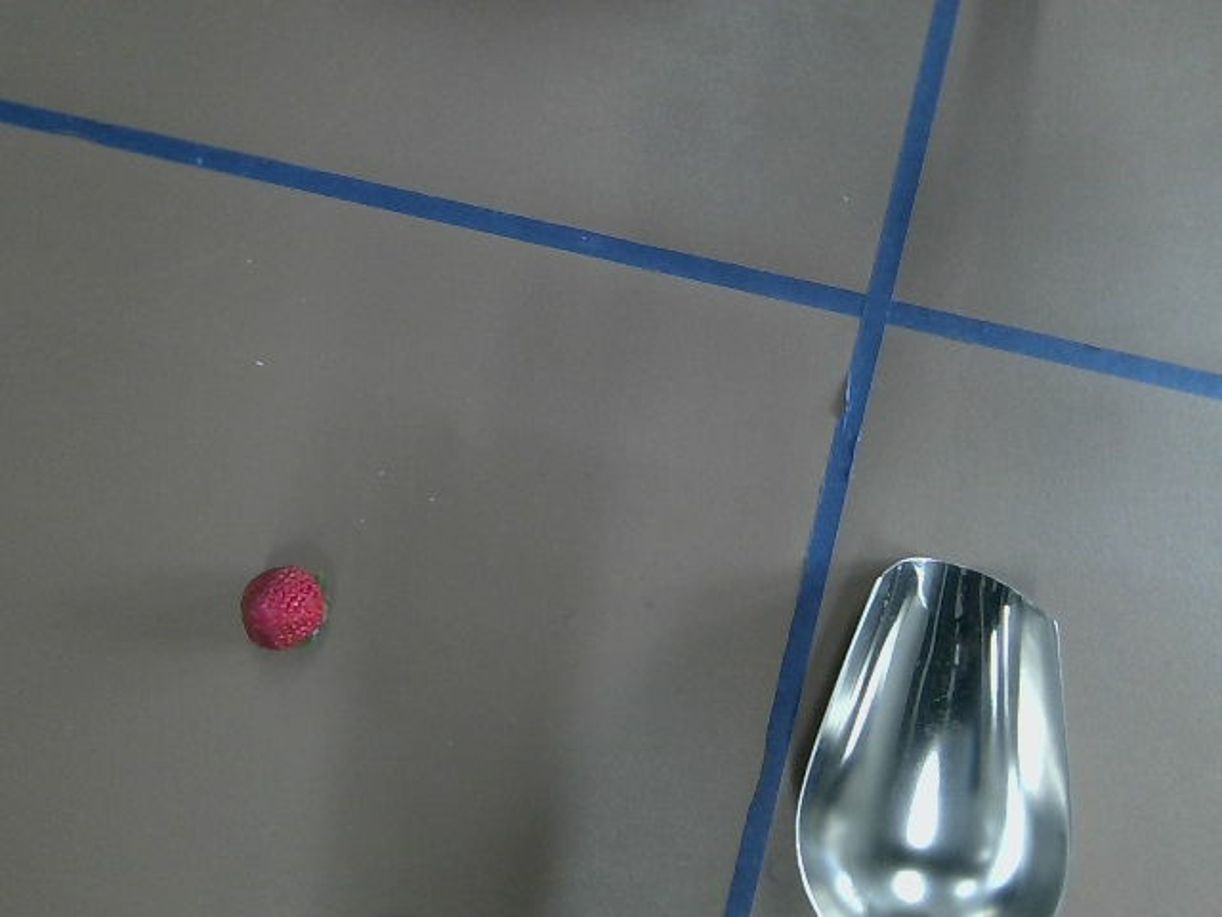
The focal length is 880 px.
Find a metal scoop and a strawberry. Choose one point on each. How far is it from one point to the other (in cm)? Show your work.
Metal scoop: pixel (936, 788), depth ≈ 33.2 cm
Strawberry: pixel (281, 600), depth ≈ 33.5 cm
Gap in the image plane ≈ 25.7 cm
Depth gap = 33.5 − 33.2 = 0.3 cm
Straight-line distance = √(gap in the image plane² + depth gap²) = √(25.7² + 0.3²) = 25.7 cm
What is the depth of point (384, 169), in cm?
36.7
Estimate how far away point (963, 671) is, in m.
0.34
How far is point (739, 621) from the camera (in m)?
0.35
